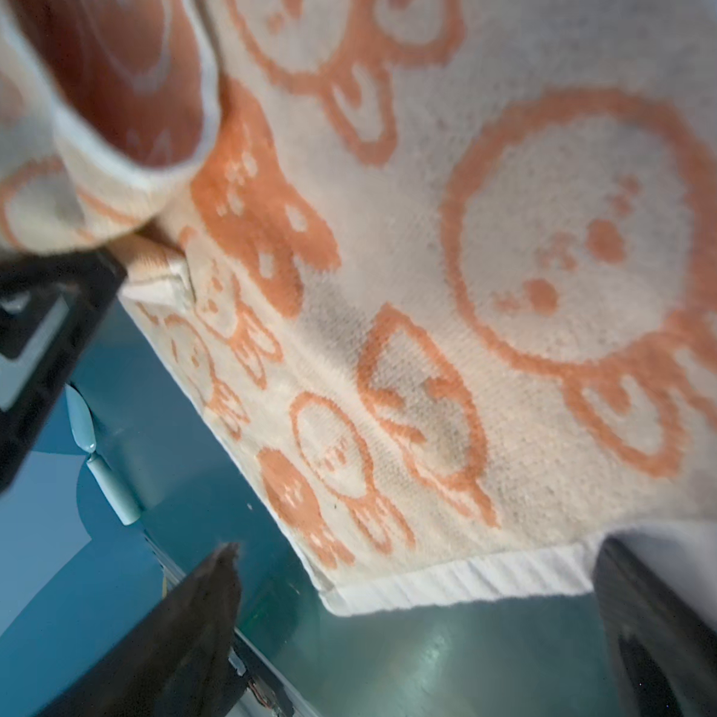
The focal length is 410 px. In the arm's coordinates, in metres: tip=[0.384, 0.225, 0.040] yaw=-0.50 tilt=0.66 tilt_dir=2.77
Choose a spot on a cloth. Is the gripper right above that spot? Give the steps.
Cloth: at (532, 321)
Where the gripper would land: (456, 499)
Error right in the picture: about 0.011 m
Error up in the picture: about 0.054 m
Picture right, in the arm's axes = (cos(yaw), sin(yaw)) = (cos(-0.50), sin(-0.50)) = (0.878, -0.479)
Picture up, in the arm's axes = (-sin(yaw), cos(yaw)) = (0.479, 0.878)
Move = error right * picture right + error up * picture up = 0.011 * (0.878, -0.479) + 0.054 * (0.479, 0.878) = (0.036, 0.042) m
New position = tip + move = (0.384, 0.225) + (0.036, 0.042) = (0.420, 0.267) m
Distance to move = sqrt(0.036^2 + 0.042^2) = 0.055 m
Lined up (within 0.02 m)? 0.055 >= 0.02, so no
